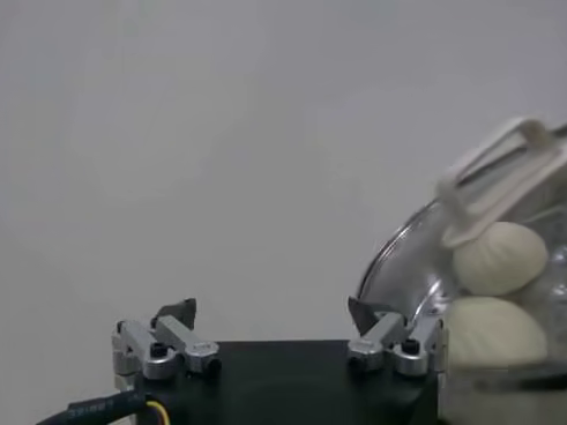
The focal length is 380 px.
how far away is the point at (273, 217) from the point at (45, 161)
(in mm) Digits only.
357

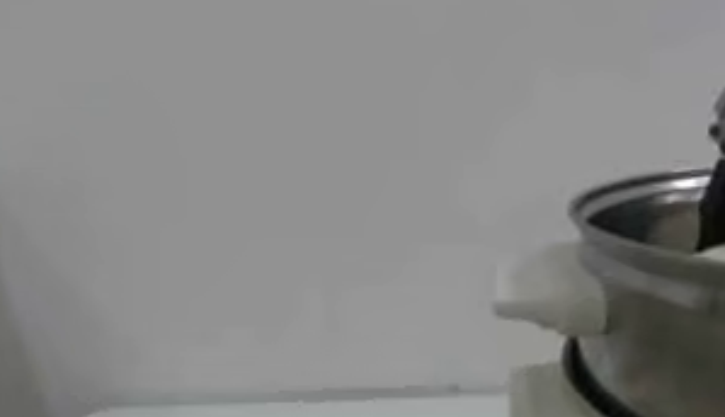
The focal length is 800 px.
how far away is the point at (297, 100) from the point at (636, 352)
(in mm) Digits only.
441

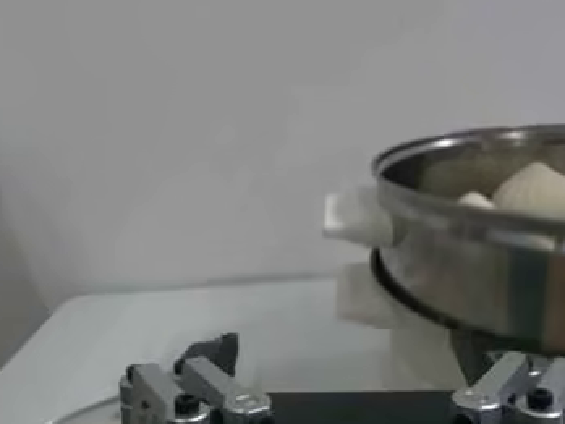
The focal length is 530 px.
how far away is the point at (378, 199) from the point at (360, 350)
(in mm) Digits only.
256

